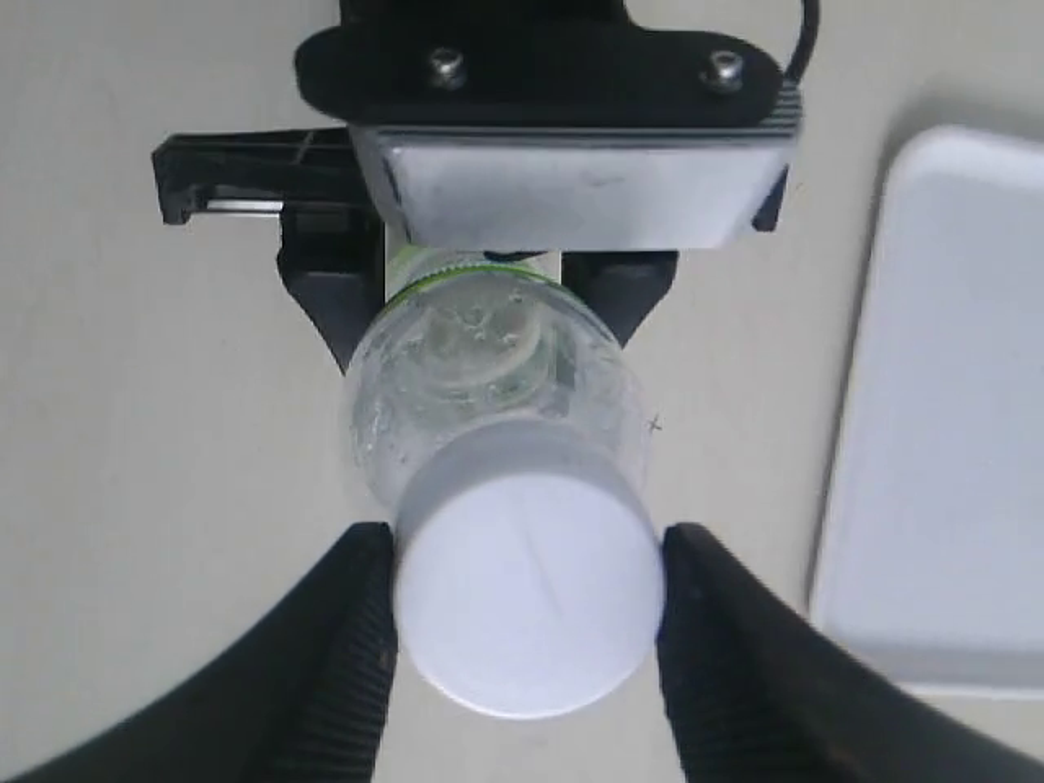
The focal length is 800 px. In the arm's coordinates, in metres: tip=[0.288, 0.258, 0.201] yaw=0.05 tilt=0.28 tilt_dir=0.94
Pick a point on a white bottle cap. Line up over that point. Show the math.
White bottle cap: pixel (526, 589)
Going straight down, the gripper lands at: (417, 366)
Error right in the image ~ -0.005 m, ignoring height (the point only appears right of the landing spot because of the viewpoint)
Error up in the image ~ 0.009 m, ignoring height (the point only appears below the landing spot because of the viewpoint)
Image right, in the arm's axes = (cos(yaw), sin(yaw)) = (cos(0.05), sin(0.05)) = (0.999, 0.050)
Image up, in the arm's axes = (-sin(yaw), cos(yaw)) = (-0.050, 0.999)
Move = error right * image right + error up * image up = -0.005 * (0.999, 0.050) + 0.009 * (-0.050, 0.999) = (-0.005, 0.009) m
Goal = tip + move = (0.288, 0.258) + (-0.005, 0.009) = (0.283, 0.267) m
Distance to move = sqrt((-0.005)**2 + 0.009**2) = 0.010 m
Lined up before moving (within 0.02 m)? 0.010 < 0.02, so yes
